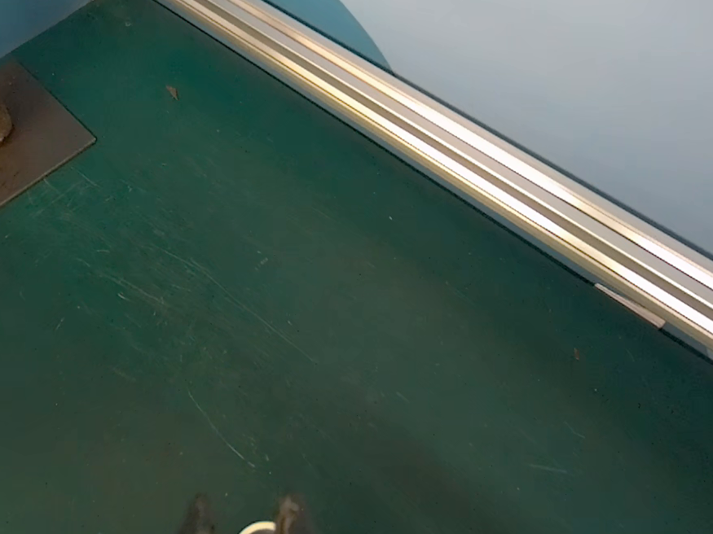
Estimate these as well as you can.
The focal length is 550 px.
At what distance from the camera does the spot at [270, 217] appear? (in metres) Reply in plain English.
Seen from the camera, the spot at [270, 217] lies at a depth of 0.448 meters.
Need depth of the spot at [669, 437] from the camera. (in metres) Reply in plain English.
The camera is separated from the spot at [669, 437] by 0.422 meters.
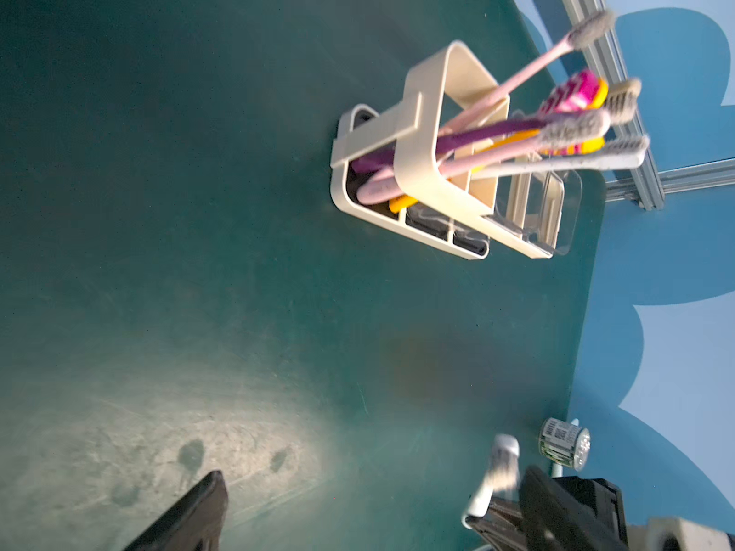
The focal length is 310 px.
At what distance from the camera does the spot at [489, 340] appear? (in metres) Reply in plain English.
Seen from the camera, the spot at [489, 340] lies at a depth of 0.434 meters.
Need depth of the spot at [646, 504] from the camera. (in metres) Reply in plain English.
The camera is separated from the spot at [646, 504] by 0.552 meters.
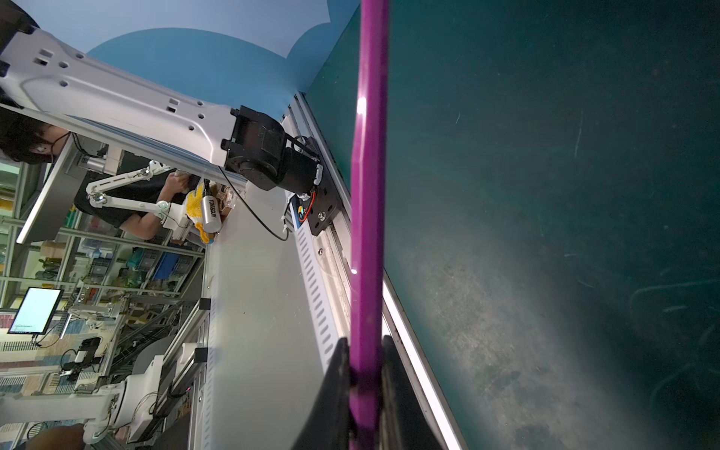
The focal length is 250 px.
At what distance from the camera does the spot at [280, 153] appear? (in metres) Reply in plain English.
Seen from the camera, the spot at [280, 153] lies at a depth of 0.367 meters.
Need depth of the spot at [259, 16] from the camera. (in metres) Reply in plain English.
The camera is separated from the spot at [259, 16] by 0.512 meters.
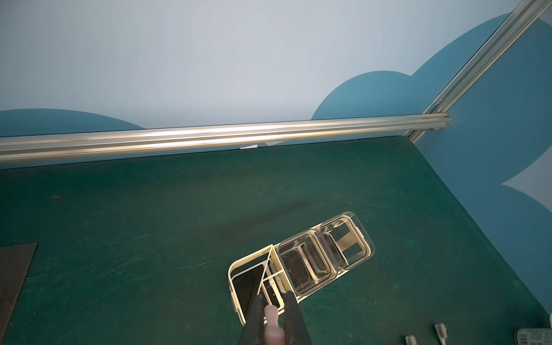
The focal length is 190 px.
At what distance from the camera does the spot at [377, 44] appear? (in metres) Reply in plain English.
Seen from the camera, the spot at [377, 44] lies at a depth of 0.393 meters.
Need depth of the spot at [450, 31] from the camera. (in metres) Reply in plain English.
The camera is separated from the spot at [450, 31] by 0.415 meters.
